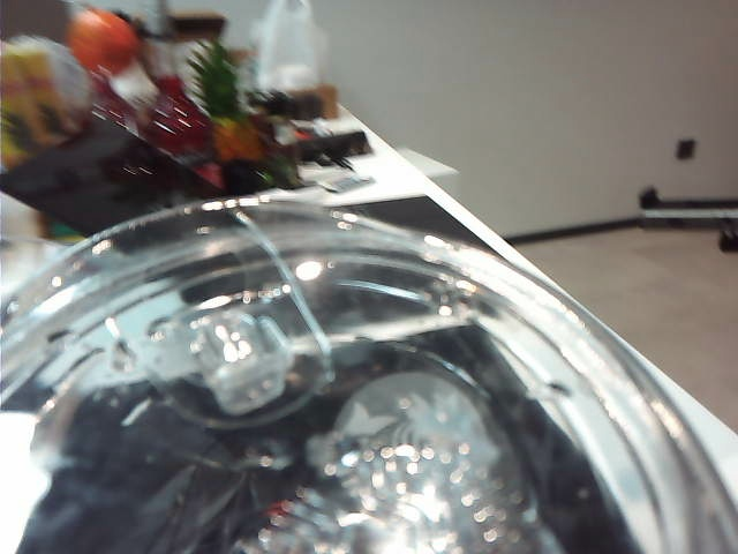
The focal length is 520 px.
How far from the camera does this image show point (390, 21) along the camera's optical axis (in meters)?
1.769

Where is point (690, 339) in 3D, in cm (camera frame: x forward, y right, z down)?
(159.7, 94.4, 18.7)

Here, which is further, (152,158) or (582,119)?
(582,119)

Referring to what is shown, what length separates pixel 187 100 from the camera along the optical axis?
2.120ft

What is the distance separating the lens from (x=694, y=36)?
2069 millimetres

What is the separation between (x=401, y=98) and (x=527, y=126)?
53.6 cm

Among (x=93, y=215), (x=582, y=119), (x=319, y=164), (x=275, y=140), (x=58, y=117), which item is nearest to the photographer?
(x=93, y=215)

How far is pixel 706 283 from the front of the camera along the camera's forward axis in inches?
75.79

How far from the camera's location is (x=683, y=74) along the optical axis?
2.134m

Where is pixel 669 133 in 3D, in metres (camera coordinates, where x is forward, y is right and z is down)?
(2.246, 1.239, -0.619)

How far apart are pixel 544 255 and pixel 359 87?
3.424 ft

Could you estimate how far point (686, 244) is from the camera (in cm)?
226.2

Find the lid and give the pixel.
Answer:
(347, 382)

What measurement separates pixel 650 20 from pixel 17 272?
7.411 feet

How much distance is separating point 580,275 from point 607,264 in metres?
0.151

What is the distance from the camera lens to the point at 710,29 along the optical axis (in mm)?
2069

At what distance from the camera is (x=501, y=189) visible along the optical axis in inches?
85.02

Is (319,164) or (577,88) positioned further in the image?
(577,88)
